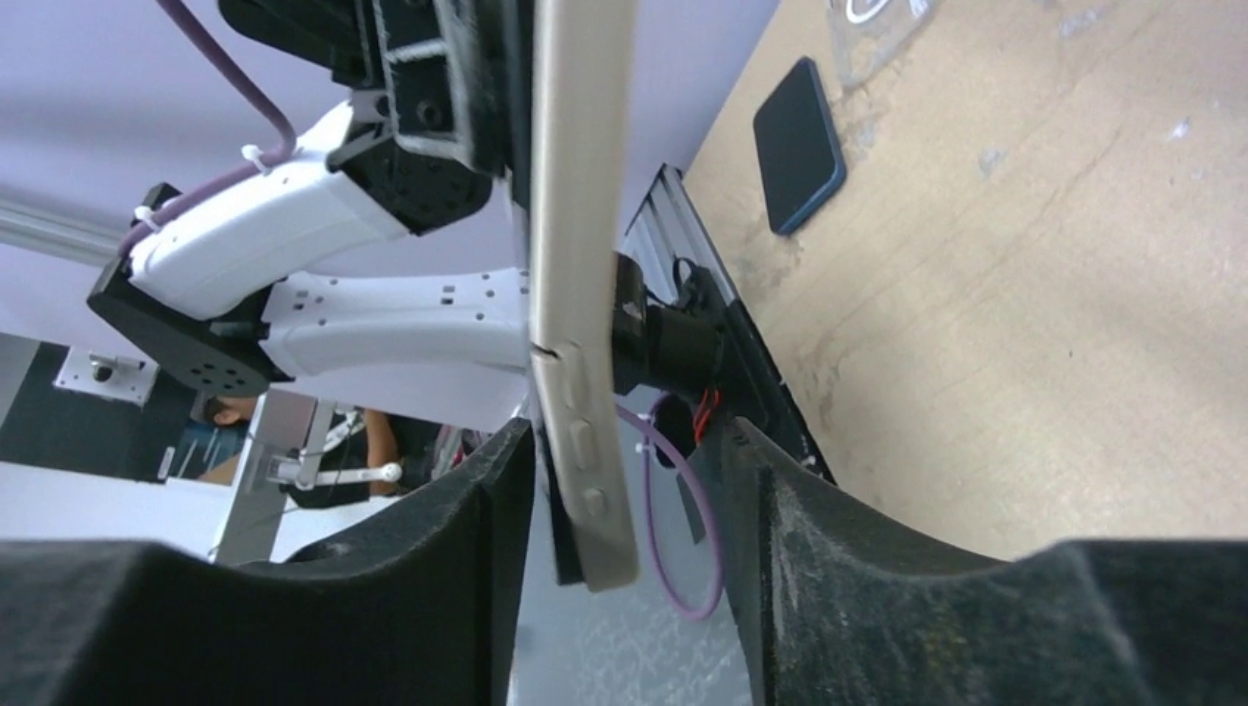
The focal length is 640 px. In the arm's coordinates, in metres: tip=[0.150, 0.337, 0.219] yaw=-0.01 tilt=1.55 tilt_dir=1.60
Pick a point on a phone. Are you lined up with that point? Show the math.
Phone: pixel (795, 133)
Going straight down, the gripper lands at: (1140, 562)
Gap right in the picture: about -0.083 m
Gap up in the picture: about 0.351 m
Picture right, in the arm's axes = (cos(yaw), sin(yaw)) = (cos(-0.01), sin(-0.01)) = (1.000, -0.010)
Picture up, in the arm's axes = (-sin(yaw), cos(yaw)) = (0.010, 1.000)
Move = gap right * picture right + gap up * picture up = -0.083 * (1.000, -0.010) + 0.351 * (0.010, 1.000) = (-0.079, 0.352) m
Target = tip + move = (0.150, 0.337) + (-0.079, 0.352) = (0.071, 0.689) m
Length of the move = sqrt((-0.079)^2 + 0.352^2) = 0.361 m
Lined up (within 0.02 m)? 0.361 >= 0.02, so no
